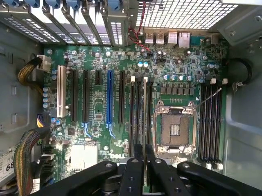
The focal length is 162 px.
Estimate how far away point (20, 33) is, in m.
0.226
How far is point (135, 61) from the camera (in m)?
0.280
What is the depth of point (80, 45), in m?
0.278
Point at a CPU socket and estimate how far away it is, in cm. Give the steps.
Position in the image: (174, 126)
Edges: (173, 152), (175, 106)
Apparent size = √((175 − 173)² + (152 − 106)²) = 46 px
Physical size ≈ 8.1 cm
Distance = focal length × physical size ÷ apparent size = 162 × 8.1 ÷ 46 = 28.5 cm
